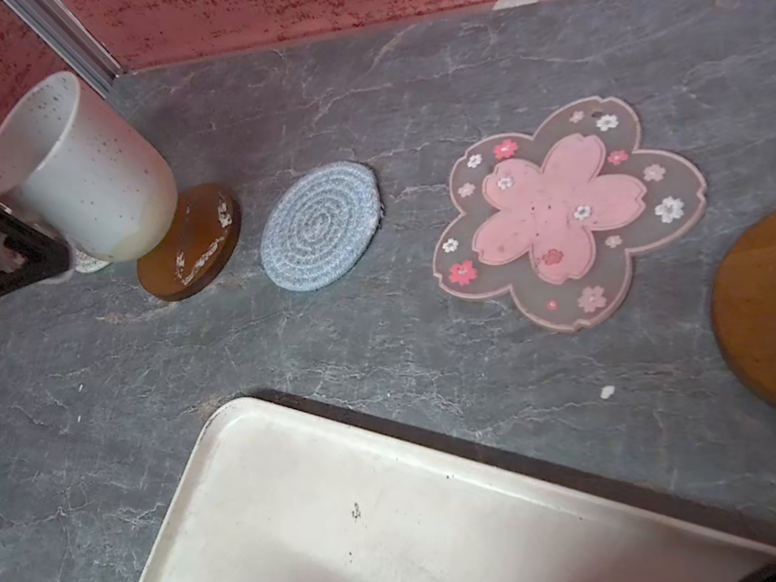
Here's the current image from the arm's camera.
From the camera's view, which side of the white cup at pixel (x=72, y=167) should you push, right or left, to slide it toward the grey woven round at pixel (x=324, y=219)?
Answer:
left
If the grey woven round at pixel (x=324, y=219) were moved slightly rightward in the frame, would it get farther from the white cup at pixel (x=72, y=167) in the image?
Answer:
yes
